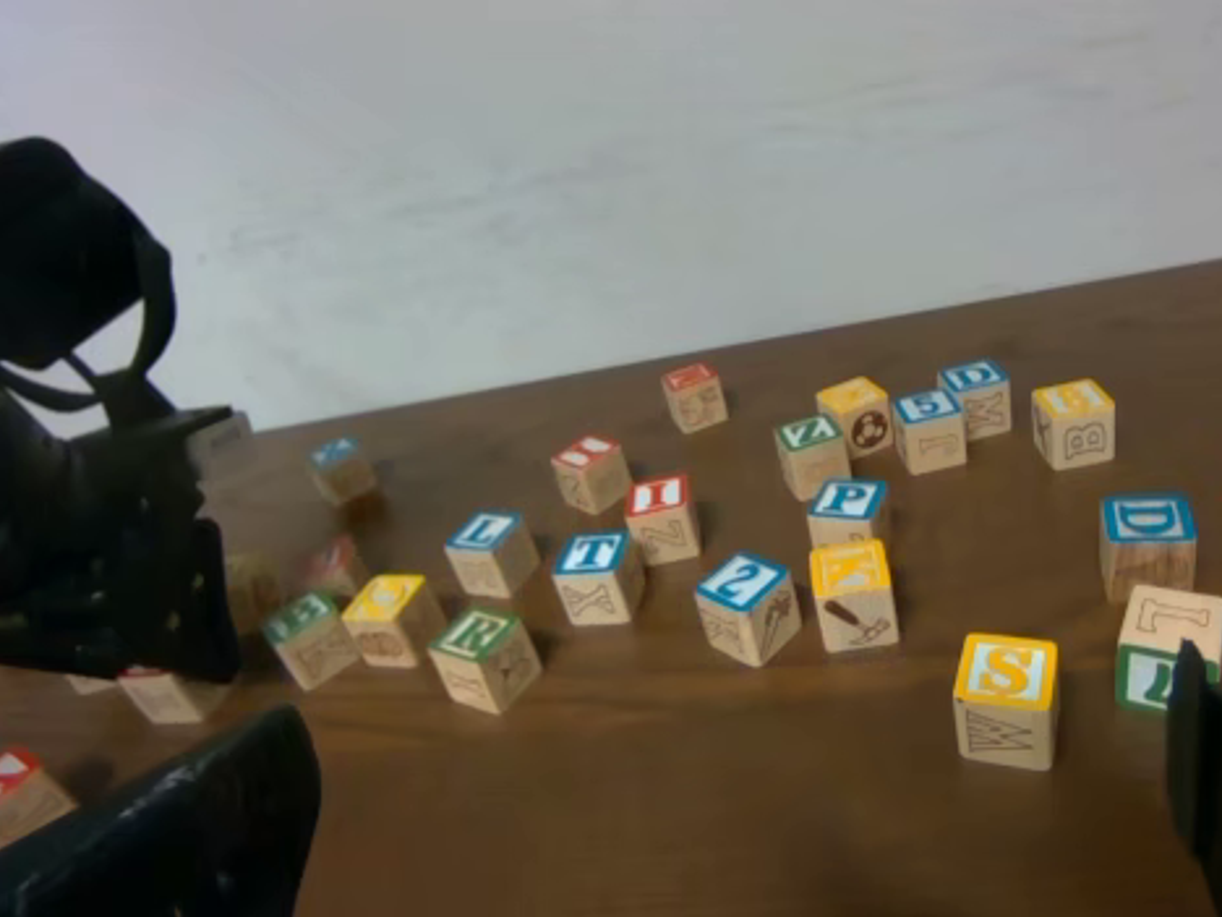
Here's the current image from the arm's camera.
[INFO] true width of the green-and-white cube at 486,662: 4 cm
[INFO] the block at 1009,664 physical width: 3 cm
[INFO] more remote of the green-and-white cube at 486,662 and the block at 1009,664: the green-and-white cube
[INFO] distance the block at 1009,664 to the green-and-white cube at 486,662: 20 cm
